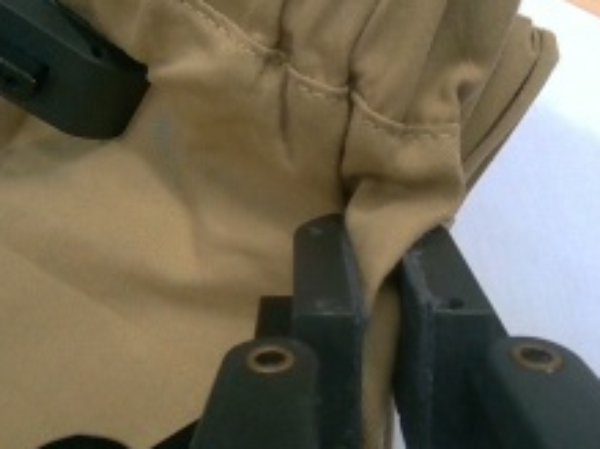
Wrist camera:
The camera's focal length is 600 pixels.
### I need the actual distance from pixel <223, 28> to pixel <261, 264>, not the on-screen one.
~4.1 cm.

### Let me check the distance from pixel <352, 209> to pixel <42, 83>.
~5.7 cm.

### Between pixel <423, 102> and pixel <267, 121>, what's the distance?
~2.5 cm.

